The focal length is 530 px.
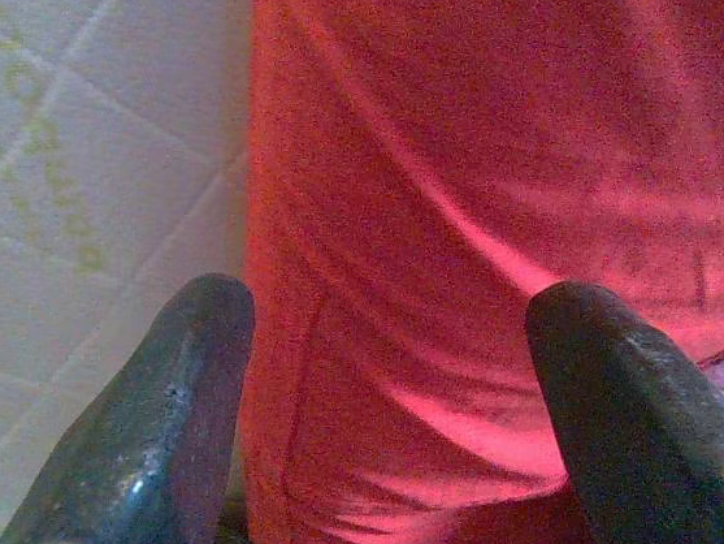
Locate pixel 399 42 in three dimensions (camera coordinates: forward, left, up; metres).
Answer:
(0.126, -0.009, 0.055)

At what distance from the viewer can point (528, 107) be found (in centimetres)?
13.3

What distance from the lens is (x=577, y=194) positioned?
152mm

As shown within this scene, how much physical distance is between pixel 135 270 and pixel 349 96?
26.4 cm

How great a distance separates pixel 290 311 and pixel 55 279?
213 millimetres

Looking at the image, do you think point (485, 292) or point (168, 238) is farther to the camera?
point (168, 238)

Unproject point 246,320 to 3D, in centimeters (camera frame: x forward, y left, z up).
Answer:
(9.6, 2.1, -0.9)

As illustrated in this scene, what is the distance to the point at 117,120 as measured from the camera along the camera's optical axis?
291 millimetres

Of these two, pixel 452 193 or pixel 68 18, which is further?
pixel 68 18

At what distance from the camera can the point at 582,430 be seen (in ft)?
0.265

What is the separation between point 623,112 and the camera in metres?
0.135

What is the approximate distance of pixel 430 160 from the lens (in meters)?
0.146

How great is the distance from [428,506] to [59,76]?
32.4cm

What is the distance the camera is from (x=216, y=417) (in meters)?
0.073

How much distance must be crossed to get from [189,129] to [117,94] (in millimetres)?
42

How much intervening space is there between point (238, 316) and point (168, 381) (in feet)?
0.086

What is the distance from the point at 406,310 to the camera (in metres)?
0.194

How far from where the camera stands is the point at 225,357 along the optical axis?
79mm

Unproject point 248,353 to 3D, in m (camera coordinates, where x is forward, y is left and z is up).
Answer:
(0.099, 0.022, -0.016)

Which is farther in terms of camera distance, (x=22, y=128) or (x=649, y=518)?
(x=22, y=128)

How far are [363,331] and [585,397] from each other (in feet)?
0.424

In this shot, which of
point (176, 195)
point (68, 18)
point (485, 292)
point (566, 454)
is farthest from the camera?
point (176, 195)

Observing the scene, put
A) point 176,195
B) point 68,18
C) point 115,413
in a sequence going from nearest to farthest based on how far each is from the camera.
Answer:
point 115,413
point 68,18
point 176,195
